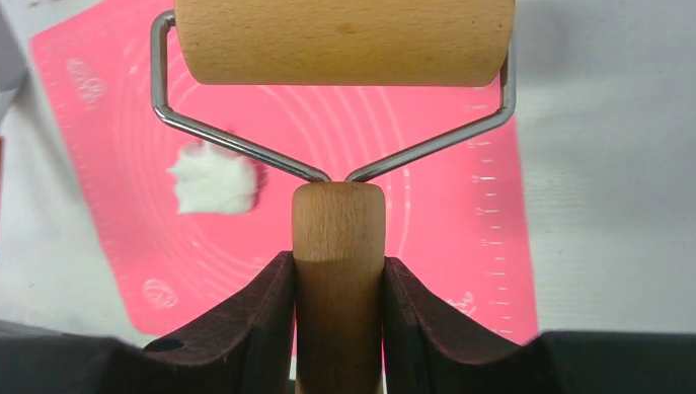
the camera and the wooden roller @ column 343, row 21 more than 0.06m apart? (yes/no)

yes

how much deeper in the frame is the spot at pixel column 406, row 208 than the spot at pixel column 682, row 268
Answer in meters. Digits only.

0.059

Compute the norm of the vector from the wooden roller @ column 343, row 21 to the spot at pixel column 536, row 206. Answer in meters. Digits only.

0.162

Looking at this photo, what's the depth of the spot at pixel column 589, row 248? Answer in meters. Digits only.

0.227

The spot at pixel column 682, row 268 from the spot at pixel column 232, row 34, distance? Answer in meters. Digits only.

0.227

